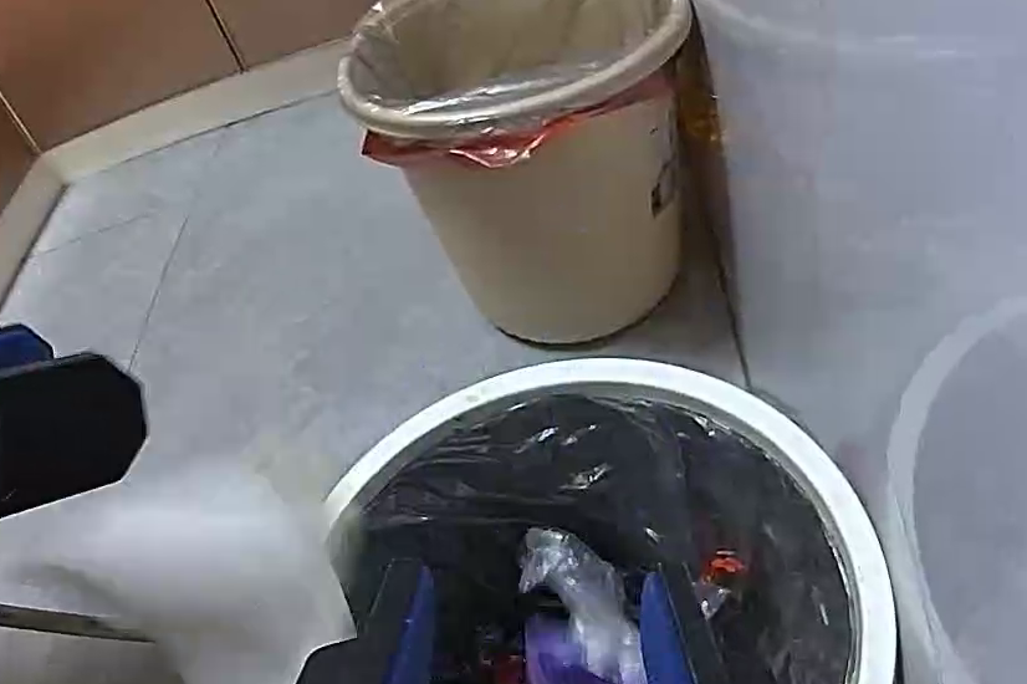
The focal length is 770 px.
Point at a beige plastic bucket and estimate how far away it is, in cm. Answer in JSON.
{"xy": [480, 120], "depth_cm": 45.9}
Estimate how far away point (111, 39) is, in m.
0.961
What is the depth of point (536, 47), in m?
0.661
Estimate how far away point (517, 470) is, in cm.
36.9
